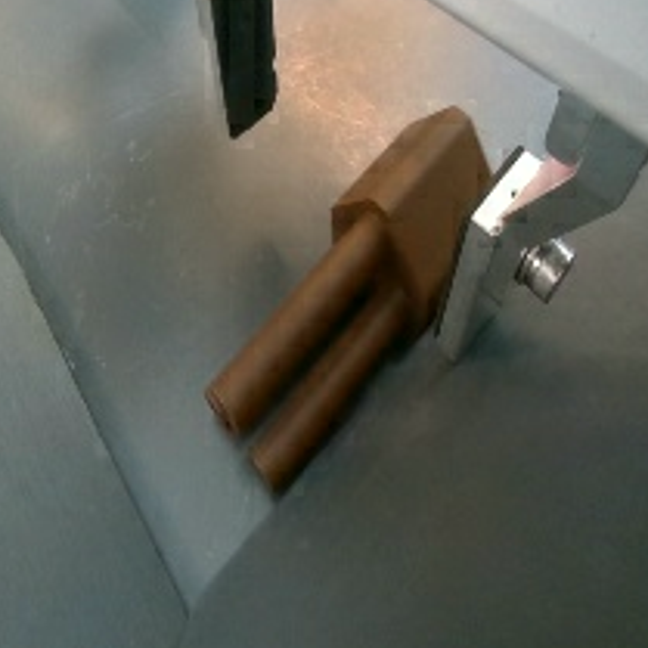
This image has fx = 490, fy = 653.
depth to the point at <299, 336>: 13 cm
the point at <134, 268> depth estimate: 18 cm
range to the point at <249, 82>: 16 cm
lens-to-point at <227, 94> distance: 16 cm
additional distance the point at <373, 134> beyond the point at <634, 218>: 3 cm
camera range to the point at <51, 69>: 22 cm
